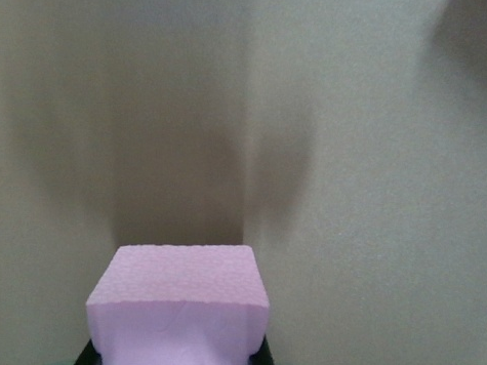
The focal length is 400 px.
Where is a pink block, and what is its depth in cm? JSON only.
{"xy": [178, 313], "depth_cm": 12.4}
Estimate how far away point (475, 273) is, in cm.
18.3
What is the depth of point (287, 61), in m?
0.17
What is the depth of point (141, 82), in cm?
18.6
